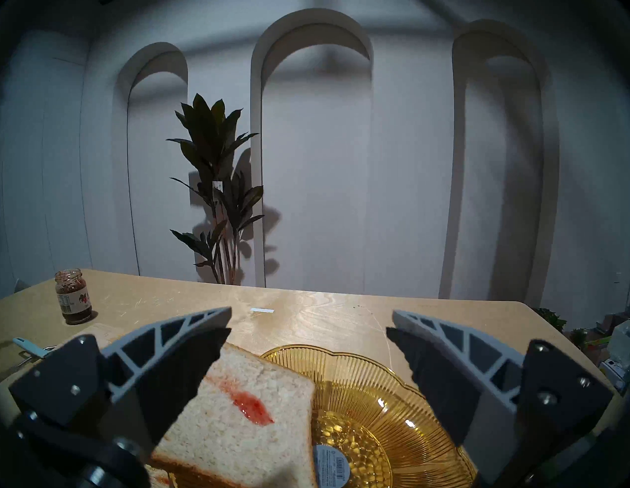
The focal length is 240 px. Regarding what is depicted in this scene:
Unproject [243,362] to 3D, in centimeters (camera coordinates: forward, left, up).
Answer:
(21.1, 6.4, -10.8)

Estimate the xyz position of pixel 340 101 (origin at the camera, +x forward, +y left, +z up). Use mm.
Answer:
(1625, -182, 1004)

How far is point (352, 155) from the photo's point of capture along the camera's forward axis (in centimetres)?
168.3

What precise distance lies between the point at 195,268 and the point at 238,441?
6.945 ft

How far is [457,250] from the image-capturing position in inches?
66.67

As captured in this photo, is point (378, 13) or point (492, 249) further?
point (492, 249)

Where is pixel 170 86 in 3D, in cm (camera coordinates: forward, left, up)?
(176.0, 120.0, 131.6)

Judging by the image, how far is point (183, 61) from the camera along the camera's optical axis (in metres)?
1.71

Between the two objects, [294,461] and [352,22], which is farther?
[352,22]

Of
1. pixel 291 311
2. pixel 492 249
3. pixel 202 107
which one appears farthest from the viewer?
pixel 492 249

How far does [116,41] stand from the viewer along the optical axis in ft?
5.08

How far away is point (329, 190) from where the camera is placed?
1.75m

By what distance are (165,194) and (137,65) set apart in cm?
119.2

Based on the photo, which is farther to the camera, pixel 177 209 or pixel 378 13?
pixel 177 209

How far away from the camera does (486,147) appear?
1.54m

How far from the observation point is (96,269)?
202.0 centimetres

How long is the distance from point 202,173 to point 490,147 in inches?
76.10

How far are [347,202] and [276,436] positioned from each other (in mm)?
1670

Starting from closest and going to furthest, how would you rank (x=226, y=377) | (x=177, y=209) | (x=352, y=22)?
(x=226, y=377)
(x=352, y=22)
(x=177, y=209)

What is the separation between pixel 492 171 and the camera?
1558 mm

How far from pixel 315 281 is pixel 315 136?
108.2 centimetres

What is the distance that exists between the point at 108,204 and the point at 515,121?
3.28 meters

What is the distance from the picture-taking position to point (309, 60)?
159.7 cm
